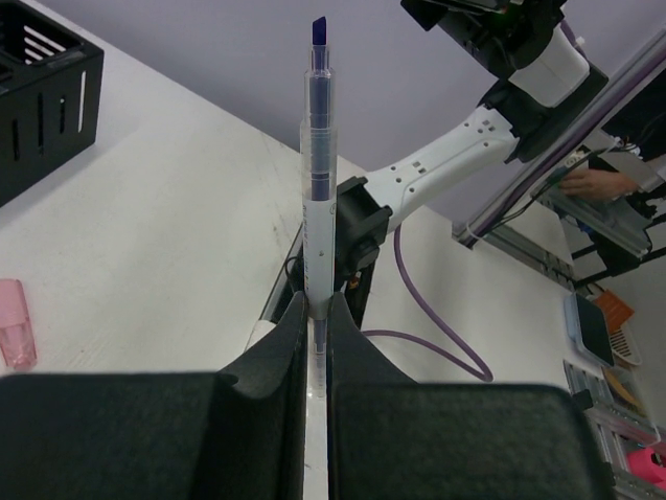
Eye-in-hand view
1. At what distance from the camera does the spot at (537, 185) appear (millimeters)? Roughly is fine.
The camera is 679 mm from the spot at (537, 185).
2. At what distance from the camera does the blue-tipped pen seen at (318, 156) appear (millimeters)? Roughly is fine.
The camera is 113 mm from the blue-tipped pen seen at (318, 156).
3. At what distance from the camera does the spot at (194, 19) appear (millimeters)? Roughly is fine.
The camera is 656 mm from the spot at (194, 19).
